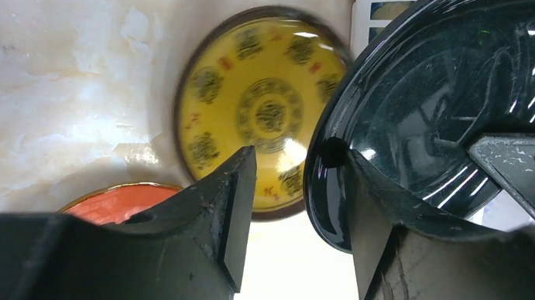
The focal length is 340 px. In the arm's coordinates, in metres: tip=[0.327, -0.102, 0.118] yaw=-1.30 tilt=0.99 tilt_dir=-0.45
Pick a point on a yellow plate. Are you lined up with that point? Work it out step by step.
Yellow plate: pixel (249, 107)
Where the gripper would land if it went straight down: (297, 157)
Gap right in the picture ≈ 0.045 m (as if seen from straight overhead; perspective puts the point's pixel left of the landing spot)
Gap up in the picture ≈ 0.006 m
Picture right, in the arm's axes = (cos(yaw), sin(yaw)) = (cos(-1.30), sin(-1.30)) = (0.267, -0.964)
Picture up, in the arm's axes = (-sin(yaw), cos(yaw)) = (0.964, 0.267)
Move = gap right × picture right + gap up × picture up = 0.045 × (0.267, -0.964) + 0.006 × (0.964, 0.267) = (0.018, -0.042) m
Goal = tip + move = (0.327, -0.102) + (0.018, -0.042) = (0.345, -0.144) m
Length of the move = √(0.018² + (-0.042)²) = 0.046 m
Lined up (within 0.02 m)? 0.046 ≥ 0.02, so no
